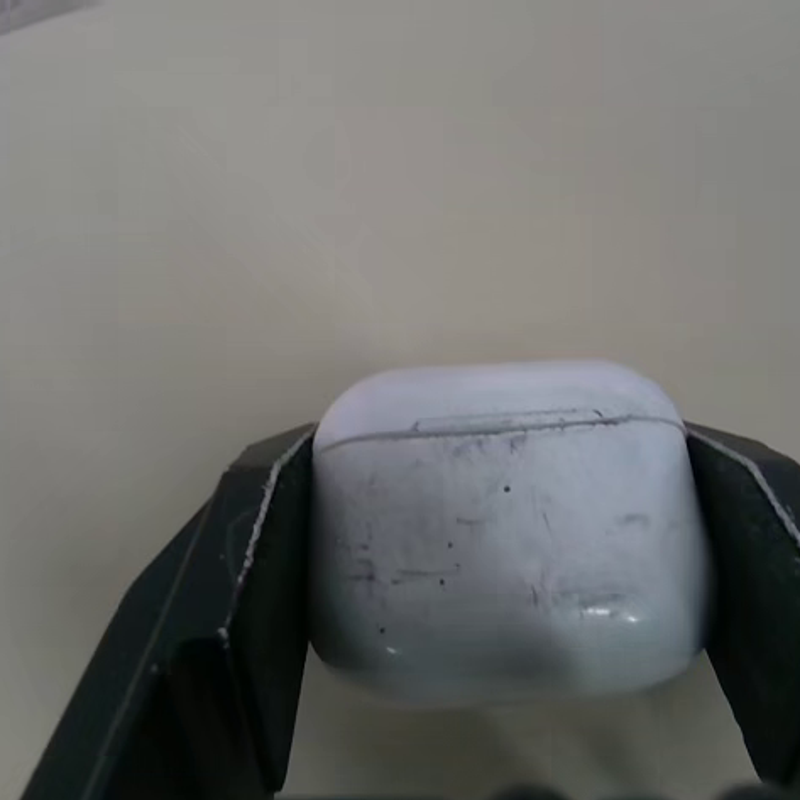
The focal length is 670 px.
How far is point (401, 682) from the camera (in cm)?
7.5
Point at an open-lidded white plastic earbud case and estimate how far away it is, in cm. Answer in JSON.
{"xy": [508, 540], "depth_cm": 7.3}
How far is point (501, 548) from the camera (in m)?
0.073
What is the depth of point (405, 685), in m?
0.075
